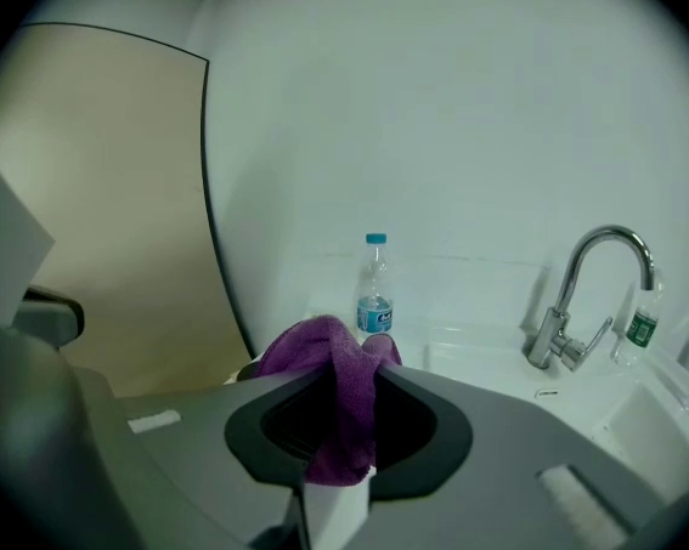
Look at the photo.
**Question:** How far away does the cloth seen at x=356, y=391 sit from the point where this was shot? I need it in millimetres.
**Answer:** 87 millimetres

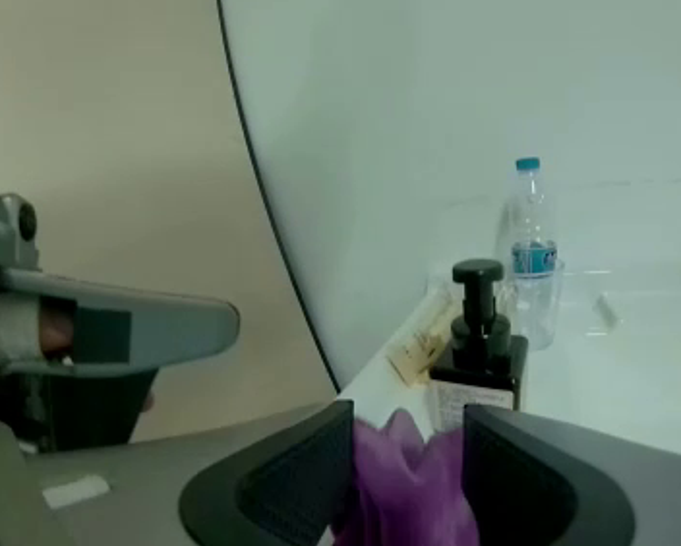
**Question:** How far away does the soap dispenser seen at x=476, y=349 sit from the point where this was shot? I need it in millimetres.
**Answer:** 190 millimetres

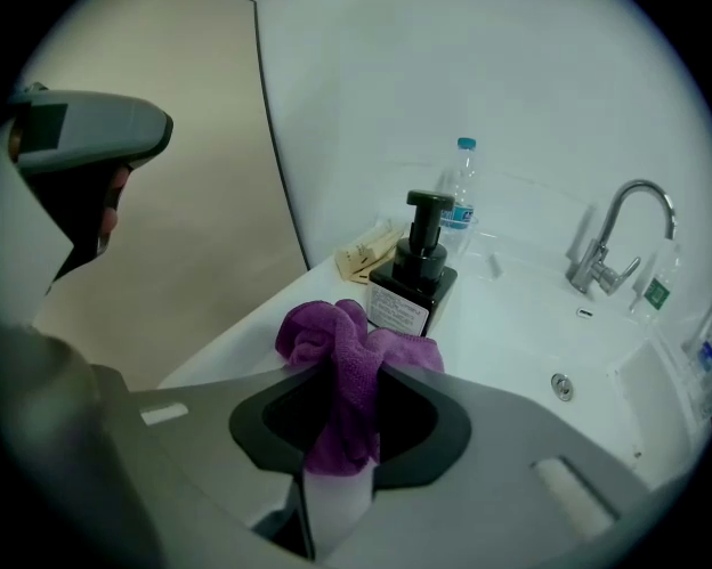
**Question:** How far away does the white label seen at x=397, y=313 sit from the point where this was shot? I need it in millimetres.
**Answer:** 157 millimetres

